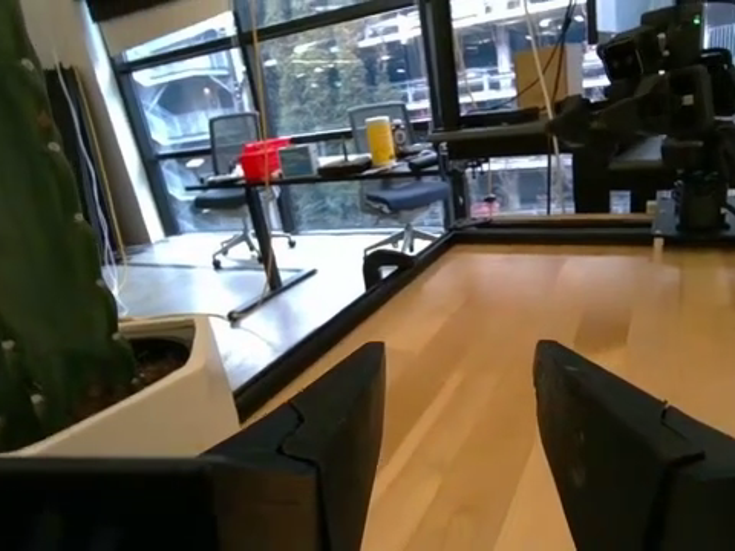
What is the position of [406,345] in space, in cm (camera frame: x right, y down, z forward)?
(4.0, 7.0, 50.0)

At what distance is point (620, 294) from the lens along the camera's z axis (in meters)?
0.52

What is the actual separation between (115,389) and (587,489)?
0.767 ft

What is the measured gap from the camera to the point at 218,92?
4.03 meters

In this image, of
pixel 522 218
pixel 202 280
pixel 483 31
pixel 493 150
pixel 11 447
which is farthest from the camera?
pixel 202 280

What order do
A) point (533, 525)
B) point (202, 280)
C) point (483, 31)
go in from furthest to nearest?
point (202, 280)
point (483, 31)
point (533, 525)

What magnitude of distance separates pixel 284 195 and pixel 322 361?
360.2 cm

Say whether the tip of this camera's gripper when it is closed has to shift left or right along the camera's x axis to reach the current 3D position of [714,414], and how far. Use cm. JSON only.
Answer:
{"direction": "right", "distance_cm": 22.3}

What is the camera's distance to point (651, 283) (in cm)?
53.2

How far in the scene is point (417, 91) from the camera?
3.38 metres

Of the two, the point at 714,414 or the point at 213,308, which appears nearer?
the point at 714,414

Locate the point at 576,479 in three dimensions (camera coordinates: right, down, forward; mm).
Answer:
(35, 35, 80)

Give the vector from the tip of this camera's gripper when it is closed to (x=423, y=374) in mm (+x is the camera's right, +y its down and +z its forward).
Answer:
(30, 69, 336)

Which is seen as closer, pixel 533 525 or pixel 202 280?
pixel 533 525

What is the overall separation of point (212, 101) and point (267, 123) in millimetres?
566

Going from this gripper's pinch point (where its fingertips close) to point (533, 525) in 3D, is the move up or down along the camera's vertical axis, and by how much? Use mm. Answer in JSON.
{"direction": "down", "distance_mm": 122}

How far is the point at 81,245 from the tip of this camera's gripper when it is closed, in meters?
0.19

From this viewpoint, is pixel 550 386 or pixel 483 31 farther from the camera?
pixel 483 31

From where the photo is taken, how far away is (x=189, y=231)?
14.989 ft

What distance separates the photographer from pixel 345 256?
11.204ft

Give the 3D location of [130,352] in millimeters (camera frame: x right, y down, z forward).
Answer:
(-114, 38, 251)

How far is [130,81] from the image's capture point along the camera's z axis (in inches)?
169.75

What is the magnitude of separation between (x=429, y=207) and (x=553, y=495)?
251.8 centimetres

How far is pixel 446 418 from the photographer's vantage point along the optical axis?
14.88 inches

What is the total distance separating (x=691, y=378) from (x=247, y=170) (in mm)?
2306

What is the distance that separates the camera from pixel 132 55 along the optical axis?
13.867ft

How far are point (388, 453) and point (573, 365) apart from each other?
287 mm
